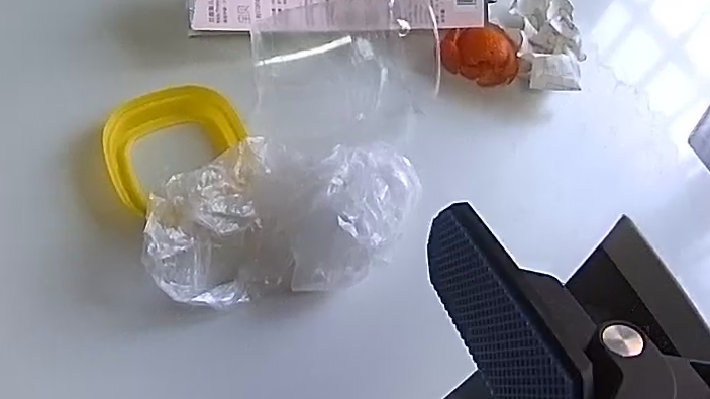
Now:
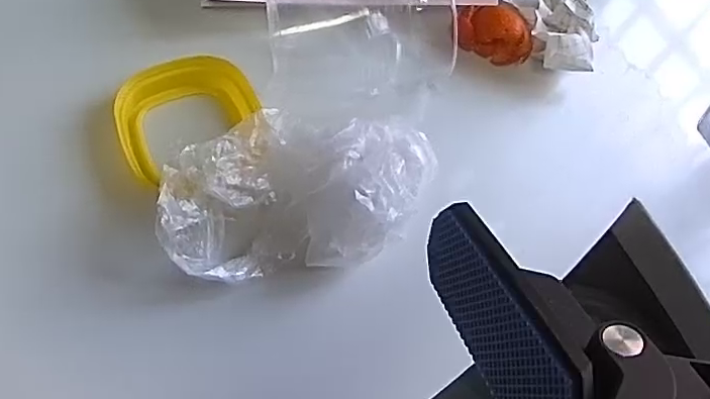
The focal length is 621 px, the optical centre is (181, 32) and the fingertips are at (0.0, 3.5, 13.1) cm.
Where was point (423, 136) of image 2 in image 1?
[407, 161]
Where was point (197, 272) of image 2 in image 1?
[185, 298]
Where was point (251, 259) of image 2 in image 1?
[238, 284]
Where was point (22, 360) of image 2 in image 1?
[16, 382]
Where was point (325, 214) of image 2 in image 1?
[310, 240]
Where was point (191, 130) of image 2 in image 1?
[178, 159]
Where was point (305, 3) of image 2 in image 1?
[290, 31]
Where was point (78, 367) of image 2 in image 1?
[70, 390]
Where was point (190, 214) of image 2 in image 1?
[177, 242]
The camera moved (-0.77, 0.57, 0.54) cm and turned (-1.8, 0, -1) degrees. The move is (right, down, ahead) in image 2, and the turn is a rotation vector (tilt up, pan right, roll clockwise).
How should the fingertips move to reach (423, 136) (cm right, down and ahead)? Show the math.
In image 1: (407, 161)
Lens distortion: too large to triangulate
Depth by eye ~ 29.0 cm
Right of the camera ~ 12.1 cm
Down from the camera ~ 5.2 cm
Offset = (right, down, depth) - fingertips = (12.1, 5.2, 29.0) - (0.0, 3.5, 13.1) = (12.1, 1.7, 15.9) cm
Between the fingers? no
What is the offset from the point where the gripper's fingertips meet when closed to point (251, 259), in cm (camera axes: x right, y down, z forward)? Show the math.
In image 1: (238, 284)
Lens distortion: significant, but it mostly cancels in the depth
Without the rotation = (238, 284) rotated by (1.8, 0, 1) degrees = (233, 262)
Parallax in x = 233 - 251 = -18 px
Pixels from centre = 233 - 181 = 52 px
Depth = (focal length * move right - pixels from centre * move ahead) / parallax = (621 * (-0.77) - 52 * 0.54) / (-18) = (-478.17 - 28.08) / (-18) = -506.25 / (-18) = 28.1 cm
Right of the camera ~ 3.4 cm
Down from the camera ~ 10.8 cm
Offset = (right, down, depth) - fingertips = (3.4, 10.8, 28.1) - (0.0, 3.5, 13.1) = (3.4, 7.3, 15.0) cm
Between the fingers? no
